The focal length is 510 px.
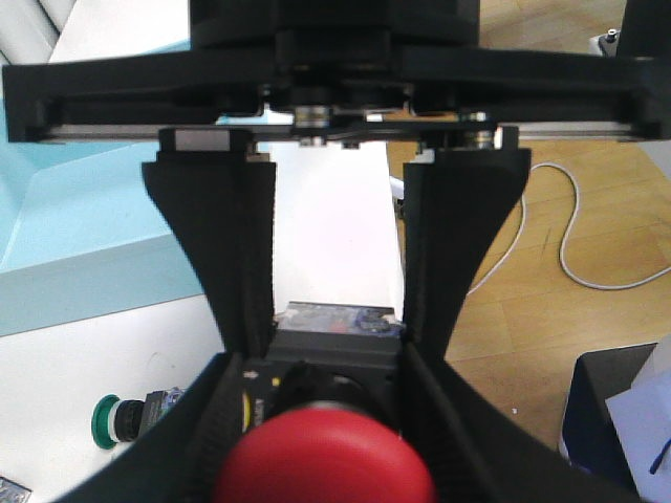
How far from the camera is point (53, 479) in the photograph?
0.385 metres

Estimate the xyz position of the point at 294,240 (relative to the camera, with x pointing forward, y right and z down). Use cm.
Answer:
(45.2, -3.7, 1.1)

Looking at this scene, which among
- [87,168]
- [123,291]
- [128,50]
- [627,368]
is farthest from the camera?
[627,368]

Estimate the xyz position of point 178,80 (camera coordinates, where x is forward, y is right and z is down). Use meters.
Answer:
(0.106, -0.032, -0.031)

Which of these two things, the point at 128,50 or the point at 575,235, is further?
the point at 575,235

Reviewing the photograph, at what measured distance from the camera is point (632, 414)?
0.698 m

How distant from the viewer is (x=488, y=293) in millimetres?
1182

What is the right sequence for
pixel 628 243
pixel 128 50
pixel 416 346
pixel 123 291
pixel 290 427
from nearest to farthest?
1. pixel 290 427
2. pixel 416 346
3. pixel 123 291
4. pixel 128 50
5. pixel 628 243

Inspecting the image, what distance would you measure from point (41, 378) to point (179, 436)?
0.442 meters

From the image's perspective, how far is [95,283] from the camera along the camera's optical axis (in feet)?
1.328

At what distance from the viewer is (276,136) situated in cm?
13.0

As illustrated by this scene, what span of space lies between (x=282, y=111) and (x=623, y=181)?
4.351 ft

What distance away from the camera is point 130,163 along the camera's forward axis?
0.571 m

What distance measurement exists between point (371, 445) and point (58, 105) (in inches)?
4.18

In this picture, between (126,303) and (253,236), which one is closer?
(253,236)

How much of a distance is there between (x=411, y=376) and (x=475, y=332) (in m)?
1.106

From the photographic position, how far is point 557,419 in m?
1.003

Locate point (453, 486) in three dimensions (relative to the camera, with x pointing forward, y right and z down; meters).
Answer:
(0.068, 0.015, 0.034)

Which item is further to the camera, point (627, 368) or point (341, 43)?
point (627, 368)

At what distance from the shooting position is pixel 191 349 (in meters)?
0.417

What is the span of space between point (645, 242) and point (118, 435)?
1159 millimetres

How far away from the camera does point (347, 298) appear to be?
406 mm

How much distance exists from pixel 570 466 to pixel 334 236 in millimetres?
384
